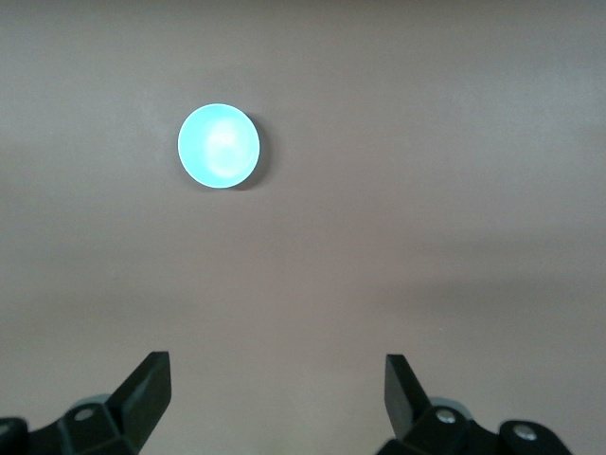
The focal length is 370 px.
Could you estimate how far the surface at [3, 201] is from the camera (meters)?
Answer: 0.605 m
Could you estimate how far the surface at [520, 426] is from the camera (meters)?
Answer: 0.096 m
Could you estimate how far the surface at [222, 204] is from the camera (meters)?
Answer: 0.589 m
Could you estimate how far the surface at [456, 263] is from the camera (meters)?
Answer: 0.588 m
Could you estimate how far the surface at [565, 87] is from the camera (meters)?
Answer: 0.536 m
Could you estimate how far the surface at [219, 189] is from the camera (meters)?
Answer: 0.585 m
